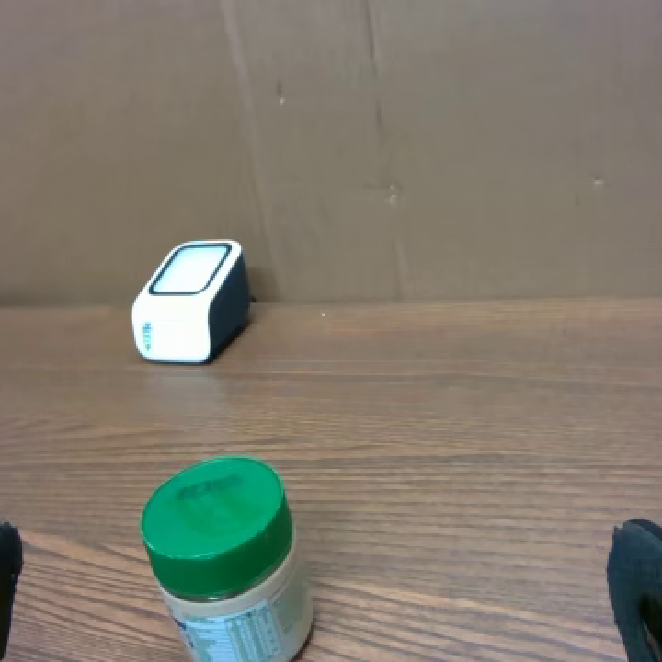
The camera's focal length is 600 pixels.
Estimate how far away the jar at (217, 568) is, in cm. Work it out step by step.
Physical size ~ 6.0 cm
Edge pixels: (160, 584), (297, 547)
Size in the image = sqrt((297 - 160)**2 + (584 - 547)**2) = 142 px
Distance from the camera = focal length * physical size / size in the image = 600 * 6.0 / 142 = 25.4 cm
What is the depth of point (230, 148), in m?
0.643
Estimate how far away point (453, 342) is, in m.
0.546
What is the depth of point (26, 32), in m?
0.665
